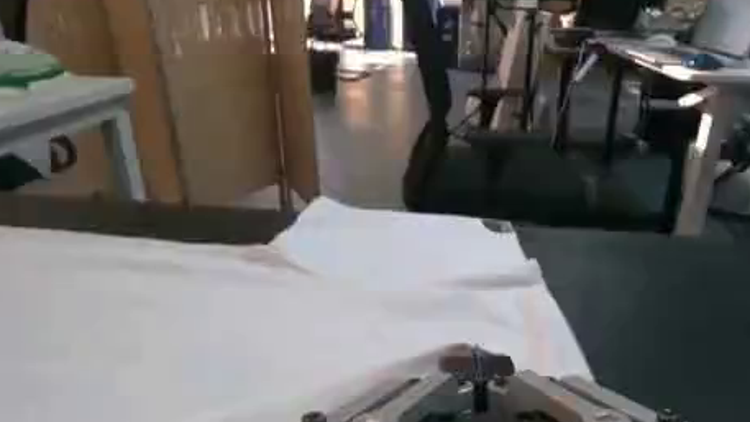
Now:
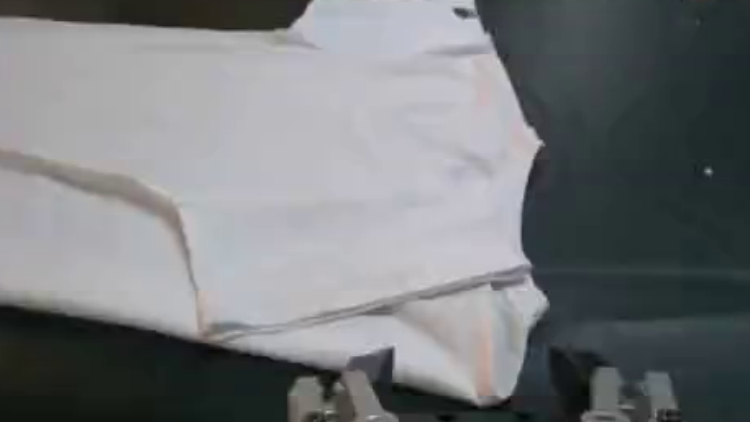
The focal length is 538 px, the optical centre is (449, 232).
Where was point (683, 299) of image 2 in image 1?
out of view
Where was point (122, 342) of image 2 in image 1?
out of view
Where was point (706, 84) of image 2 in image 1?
out of view
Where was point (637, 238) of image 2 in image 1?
out of view
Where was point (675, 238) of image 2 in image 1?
out of view
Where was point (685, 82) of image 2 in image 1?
out of view
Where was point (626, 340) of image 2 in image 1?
out of view
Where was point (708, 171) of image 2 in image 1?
out of view
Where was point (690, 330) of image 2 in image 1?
out of view
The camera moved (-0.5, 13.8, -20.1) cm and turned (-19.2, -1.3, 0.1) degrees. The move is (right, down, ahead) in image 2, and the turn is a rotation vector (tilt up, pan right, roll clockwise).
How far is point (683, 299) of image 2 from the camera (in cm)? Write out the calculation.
Match in image 1: out of view, so can't triangulate
Depth by eye ≈ 30.9 cm
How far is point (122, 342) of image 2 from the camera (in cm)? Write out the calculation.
Match in image 1: out of view, so can't triangulate
Depth by eye ≈ 28.2 cm
